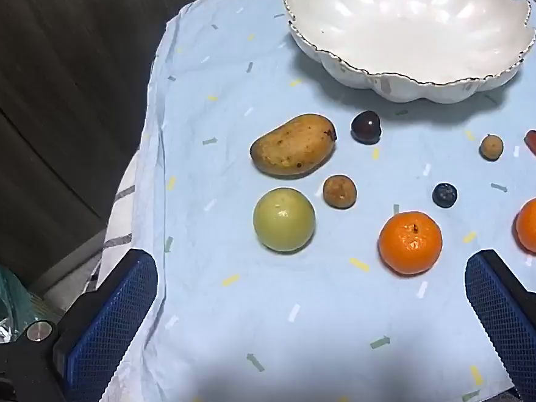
Query: What's the grasp width for the green round fruit in millimetres?
Result: Close to 45 millimeters.
Query: Estimate, in the real 3D scene, the distance from the green round fruit at pixel (283, 214) to the cloth at pixel (266, 349). (Unit: millimetres)
Result: My estimate is 100 millimeters.
Query: Given the cloth at pixel (266, 349) and the white scalloped bowl, return the one closer to the camera.
Result: the cloth
